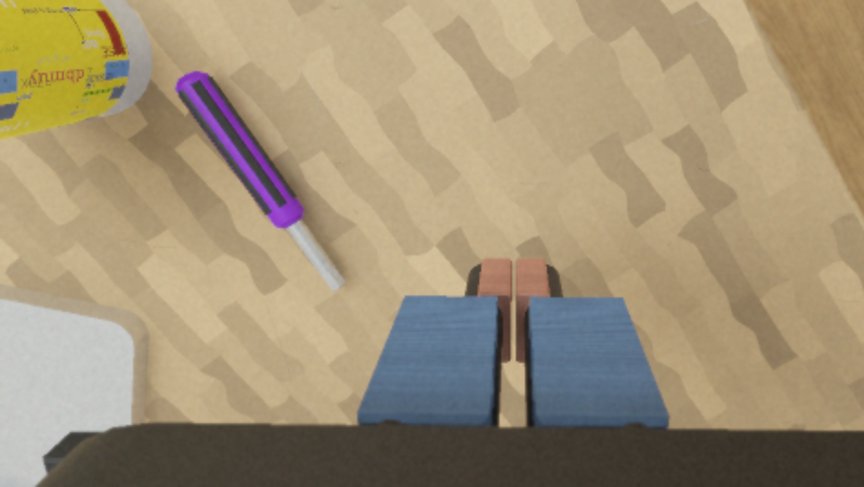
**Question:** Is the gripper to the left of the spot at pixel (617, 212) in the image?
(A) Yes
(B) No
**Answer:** (A)

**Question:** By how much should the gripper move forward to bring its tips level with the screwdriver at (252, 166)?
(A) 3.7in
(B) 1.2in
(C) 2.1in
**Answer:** (A)

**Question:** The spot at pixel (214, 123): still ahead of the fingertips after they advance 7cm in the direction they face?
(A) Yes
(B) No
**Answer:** (A)

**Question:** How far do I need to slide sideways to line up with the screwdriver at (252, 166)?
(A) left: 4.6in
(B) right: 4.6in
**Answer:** (A)

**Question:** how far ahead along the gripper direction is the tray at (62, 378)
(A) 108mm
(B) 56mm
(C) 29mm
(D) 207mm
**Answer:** (A)

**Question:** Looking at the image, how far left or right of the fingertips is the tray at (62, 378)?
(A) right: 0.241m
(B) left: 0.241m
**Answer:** (B)

